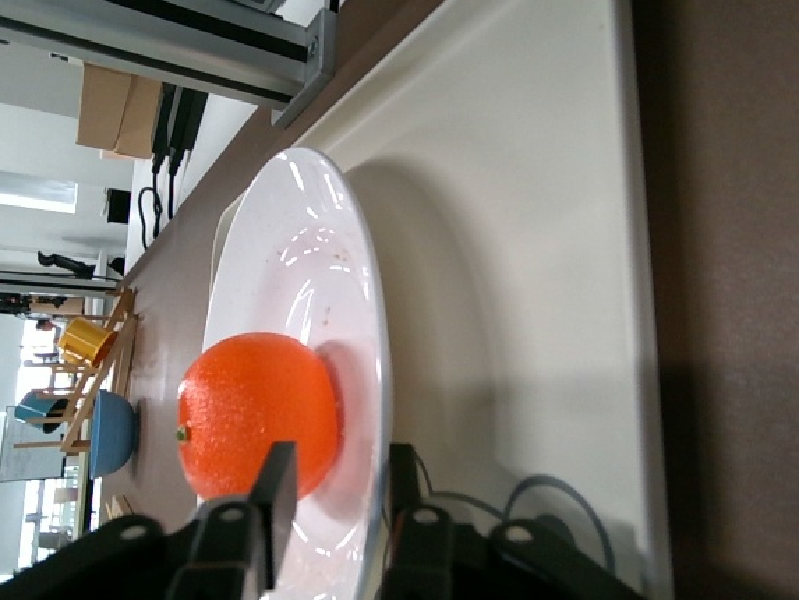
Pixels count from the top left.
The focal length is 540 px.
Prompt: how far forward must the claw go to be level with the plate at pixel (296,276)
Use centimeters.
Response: 12.5

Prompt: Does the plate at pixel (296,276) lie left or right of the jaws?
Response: left

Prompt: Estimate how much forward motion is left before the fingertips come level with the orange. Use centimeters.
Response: 4.6

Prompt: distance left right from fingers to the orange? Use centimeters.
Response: left: 3.6

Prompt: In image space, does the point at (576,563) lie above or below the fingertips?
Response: below

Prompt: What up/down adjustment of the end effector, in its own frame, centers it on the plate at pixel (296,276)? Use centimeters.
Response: up: 4.7

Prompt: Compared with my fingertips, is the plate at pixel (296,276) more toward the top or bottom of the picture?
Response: top

